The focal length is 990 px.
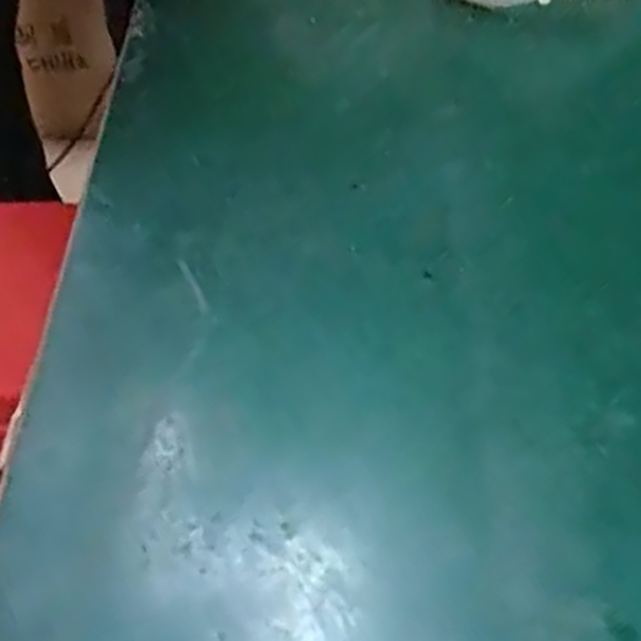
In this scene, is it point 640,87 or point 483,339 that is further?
point 640,87

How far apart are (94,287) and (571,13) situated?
1.178ft

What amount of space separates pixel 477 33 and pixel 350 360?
0.282 m

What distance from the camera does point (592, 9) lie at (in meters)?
0.629

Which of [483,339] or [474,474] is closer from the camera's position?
[474,474]

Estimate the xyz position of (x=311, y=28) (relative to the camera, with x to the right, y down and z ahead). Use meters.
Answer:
(-0.006, -0.187, 0.629)

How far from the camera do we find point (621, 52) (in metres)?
0.595

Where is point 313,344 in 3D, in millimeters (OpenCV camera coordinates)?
(-3, 10, 432)

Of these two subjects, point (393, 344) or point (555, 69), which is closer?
point (393, 344)

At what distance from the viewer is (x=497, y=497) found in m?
0.378

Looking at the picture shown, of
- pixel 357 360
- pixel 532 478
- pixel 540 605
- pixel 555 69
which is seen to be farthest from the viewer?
pixel 555 69

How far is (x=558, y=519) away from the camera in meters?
0.370

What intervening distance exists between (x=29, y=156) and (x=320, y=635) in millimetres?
1093

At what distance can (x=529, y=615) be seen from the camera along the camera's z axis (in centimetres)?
34.4

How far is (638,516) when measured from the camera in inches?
14.58

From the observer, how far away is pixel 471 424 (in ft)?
1.323

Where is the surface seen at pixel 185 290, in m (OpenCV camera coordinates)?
(-0.062, -0.014, 0.449)

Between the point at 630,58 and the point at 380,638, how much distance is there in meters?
0.395

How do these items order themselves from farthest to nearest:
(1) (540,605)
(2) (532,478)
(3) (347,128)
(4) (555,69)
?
(4) (555,69)
(3) (347,128)
(2) (532,478)
(1) (540,605)

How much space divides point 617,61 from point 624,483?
305mm

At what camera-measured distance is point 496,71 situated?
22.69 inches

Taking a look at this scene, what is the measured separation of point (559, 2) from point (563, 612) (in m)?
0.413

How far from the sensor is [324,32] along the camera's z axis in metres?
0.622
